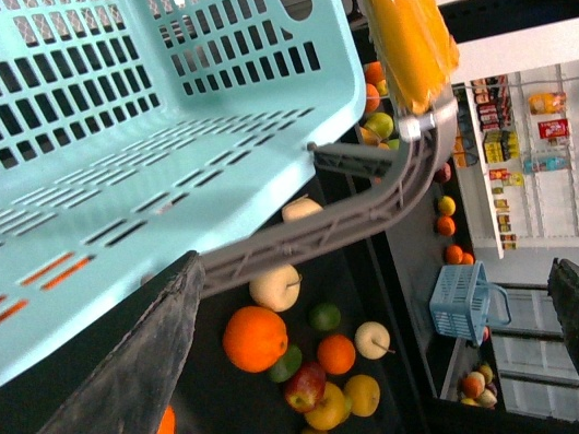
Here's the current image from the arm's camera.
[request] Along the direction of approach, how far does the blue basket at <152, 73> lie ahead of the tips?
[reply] approx. 32.5 centimeters
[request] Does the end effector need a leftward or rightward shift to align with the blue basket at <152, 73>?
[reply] left
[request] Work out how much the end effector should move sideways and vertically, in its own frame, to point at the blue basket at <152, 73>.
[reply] left 18.1 centimeters, then down 5.2 centimeters
